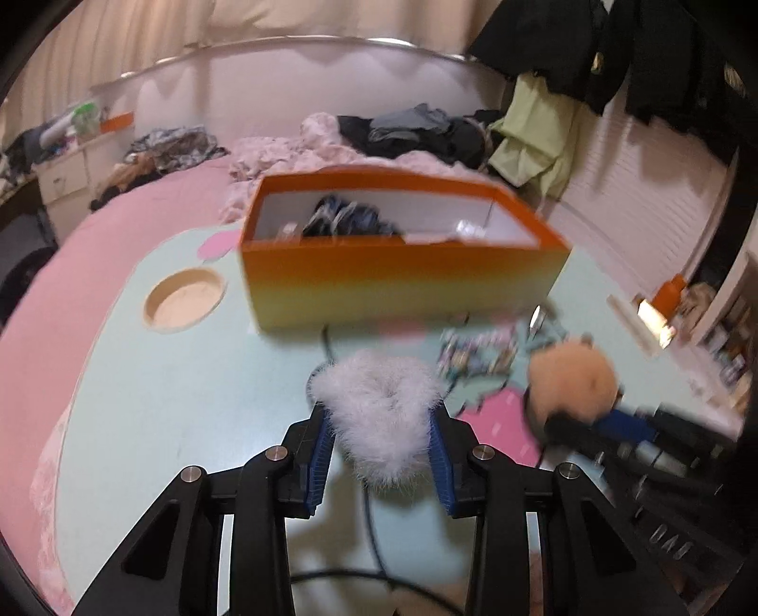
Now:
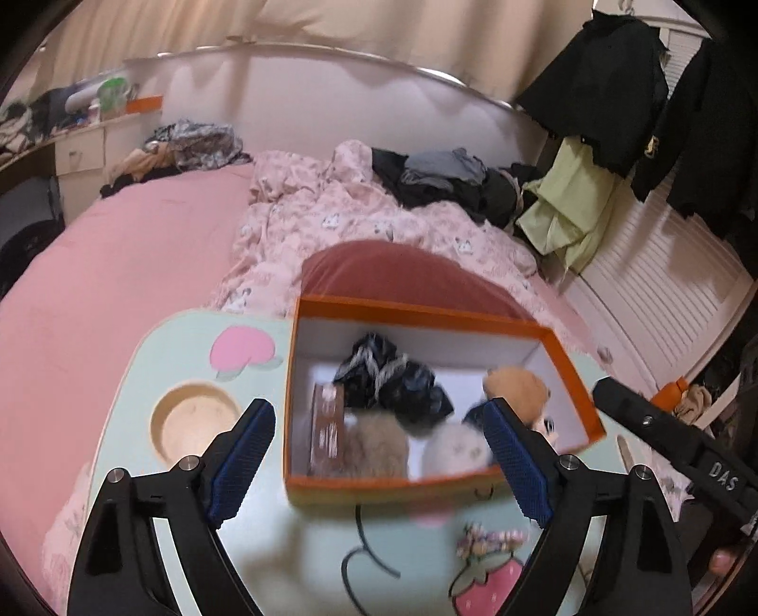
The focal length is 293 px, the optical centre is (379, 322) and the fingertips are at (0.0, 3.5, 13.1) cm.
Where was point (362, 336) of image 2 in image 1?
[320, 200]
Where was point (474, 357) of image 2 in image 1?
[438, 224]
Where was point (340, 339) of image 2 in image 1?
[303, 209]
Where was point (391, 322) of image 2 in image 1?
[345, 188]
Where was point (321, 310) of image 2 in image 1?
[282, 185]
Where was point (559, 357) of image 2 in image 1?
[511, 207]
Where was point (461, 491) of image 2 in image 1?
[431, 313]
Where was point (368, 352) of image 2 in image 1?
[325, 207]
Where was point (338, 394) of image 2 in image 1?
[297, 227]
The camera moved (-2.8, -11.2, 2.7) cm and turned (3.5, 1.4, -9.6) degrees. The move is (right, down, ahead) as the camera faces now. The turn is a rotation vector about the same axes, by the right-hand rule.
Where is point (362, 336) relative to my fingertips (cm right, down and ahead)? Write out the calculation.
In image 1: (320, 200)
Lens distortion: too large to triangulate
Depth: about 22.5 cm
Right of the camera = (x - centre x) * depth / focal length = (362 - 379) * 22.5 / 293 = -1.3 cm
Down from the camera = (y - centre y) * depth / focal length = (336 - 322) * 22.5 / 293 = 1.1 cm
From the fingertips = (right, down, depth) - fingertips = (-1.3, 1.1, 22.5) - (0.0, 3.5, 13.1) = (-1.3, -2.4, 9.4) cm
Between the fingers? no
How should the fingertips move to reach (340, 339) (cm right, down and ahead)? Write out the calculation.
In image 1: (303, 209)
Lens distortion: too large to triangulate
Depth: about 22.4 cm
Right of the camera = (x - centre x) * depth / focal length = (340 - 379) * 22.4 / 293 = -3.0 cm
Down from the camera = (y - centre y) * depth / focal length = (339 - 322) * 22.4 / 293 = 1.3 cm
From the fingertips = (right, down, depth) - fingertips = (-3.0, 1.3, 22.4) - (0.0, 3.5, 13.1) = (-3.0, -2.2, 9.3) cm
Between the fingers? no
